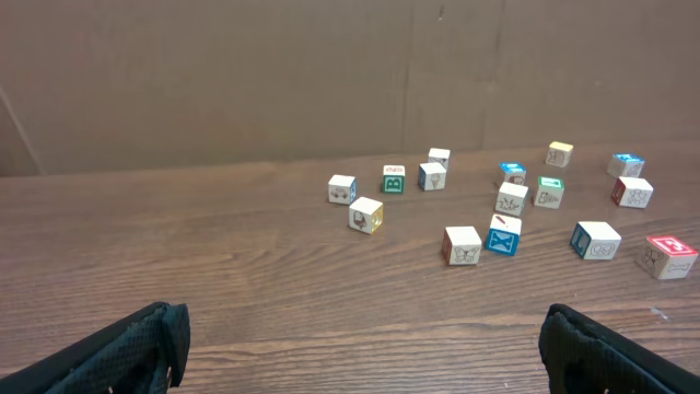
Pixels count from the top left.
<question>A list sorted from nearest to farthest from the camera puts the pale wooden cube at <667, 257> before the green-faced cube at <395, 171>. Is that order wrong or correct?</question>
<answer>correct</answer>
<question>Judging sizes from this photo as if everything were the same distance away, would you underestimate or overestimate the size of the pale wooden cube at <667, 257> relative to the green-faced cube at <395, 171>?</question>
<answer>overestimate</answer>
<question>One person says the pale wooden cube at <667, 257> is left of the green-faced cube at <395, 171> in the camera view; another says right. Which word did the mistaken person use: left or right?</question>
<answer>left</answer>
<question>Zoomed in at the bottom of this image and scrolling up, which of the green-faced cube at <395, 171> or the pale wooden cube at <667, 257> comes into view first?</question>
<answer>the pale wooden cube</answer>
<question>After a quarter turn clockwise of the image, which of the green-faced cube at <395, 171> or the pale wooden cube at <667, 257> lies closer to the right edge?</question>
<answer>the green-faced cube</answer>
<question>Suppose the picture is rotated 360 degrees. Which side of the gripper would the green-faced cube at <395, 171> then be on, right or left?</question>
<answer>right</answer>
